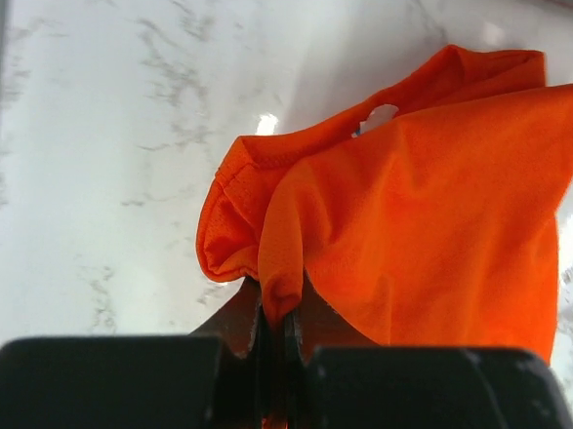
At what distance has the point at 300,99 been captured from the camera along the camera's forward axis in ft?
0.751

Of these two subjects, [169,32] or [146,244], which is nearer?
[169,32]

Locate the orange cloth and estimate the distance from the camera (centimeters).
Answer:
(426, 210), 19.7 centimeters

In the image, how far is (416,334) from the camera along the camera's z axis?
215 mm

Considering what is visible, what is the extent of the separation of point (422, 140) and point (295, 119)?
3.17 inches

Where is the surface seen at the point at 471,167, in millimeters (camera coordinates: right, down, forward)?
(94, -24, 194)

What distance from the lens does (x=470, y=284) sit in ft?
0.706

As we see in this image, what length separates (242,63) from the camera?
0.226 meters

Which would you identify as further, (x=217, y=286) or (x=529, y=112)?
(x=217, y=286)

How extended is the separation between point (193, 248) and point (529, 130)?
0.208 m

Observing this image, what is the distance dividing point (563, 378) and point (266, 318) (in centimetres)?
28.2

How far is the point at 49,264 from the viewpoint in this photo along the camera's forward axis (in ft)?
0.892

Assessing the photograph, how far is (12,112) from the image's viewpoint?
24.3cm

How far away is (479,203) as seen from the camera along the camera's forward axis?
0.672ft

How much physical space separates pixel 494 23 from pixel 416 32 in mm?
42

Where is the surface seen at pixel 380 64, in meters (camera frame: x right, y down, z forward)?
(0.054, -0.086, 0.221)

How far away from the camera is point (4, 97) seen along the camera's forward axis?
9.50 inches

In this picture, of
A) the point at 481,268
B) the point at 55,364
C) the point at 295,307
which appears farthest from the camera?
the point at 481,268
